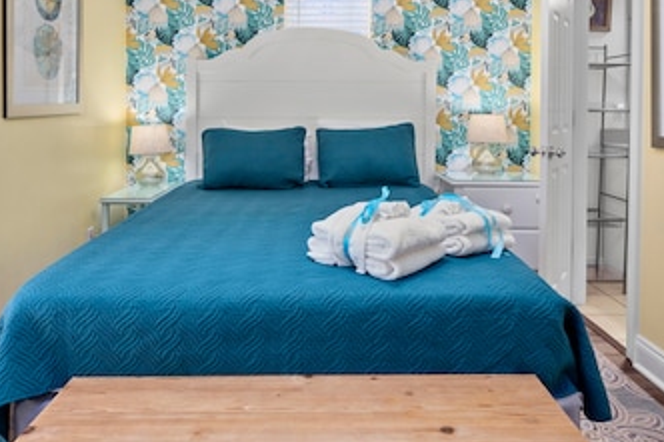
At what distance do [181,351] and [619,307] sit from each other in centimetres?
311

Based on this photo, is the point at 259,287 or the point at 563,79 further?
the point at 563,79

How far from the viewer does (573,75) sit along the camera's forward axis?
3.85 m

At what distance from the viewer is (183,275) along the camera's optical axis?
1.86m

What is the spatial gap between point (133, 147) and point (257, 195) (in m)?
1.12

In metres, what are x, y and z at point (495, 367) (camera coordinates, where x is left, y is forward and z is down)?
(-0.41, 1.74, 0.37)

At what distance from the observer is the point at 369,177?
145 inches

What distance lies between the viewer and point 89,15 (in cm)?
361

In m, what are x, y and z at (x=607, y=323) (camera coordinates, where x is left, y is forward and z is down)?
(-1.50, 3.73, 0.55)

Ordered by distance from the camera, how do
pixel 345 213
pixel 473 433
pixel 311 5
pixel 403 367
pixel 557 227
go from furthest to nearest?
pixel 311 5 > pixel 557 227 > pixel 345 213 > pixel 403 367 > pixel 473 433

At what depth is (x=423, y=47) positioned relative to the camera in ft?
14.0

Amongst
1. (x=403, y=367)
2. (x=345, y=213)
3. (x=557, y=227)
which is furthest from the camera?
(x=557, y=227)

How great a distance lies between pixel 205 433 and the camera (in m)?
1.41

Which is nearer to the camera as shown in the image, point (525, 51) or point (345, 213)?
point (345, 213)

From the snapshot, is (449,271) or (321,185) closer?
(449,271)

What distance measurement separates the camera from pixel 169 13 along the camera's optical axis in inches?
167

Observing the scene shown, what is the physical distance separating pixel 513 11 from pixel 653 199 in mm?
1870

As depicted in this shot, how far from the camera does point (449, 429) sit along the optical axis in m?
1.45

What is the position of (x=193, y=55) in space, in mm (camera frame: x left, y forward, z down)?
(883, 4190, -1057)

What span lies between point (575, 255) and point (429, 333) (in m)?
2.47

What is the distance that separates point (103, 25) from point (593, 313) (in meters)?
3.29

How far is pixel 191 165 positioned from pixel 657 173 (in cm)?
264

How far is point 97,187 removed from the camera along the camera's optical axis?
3849 mm
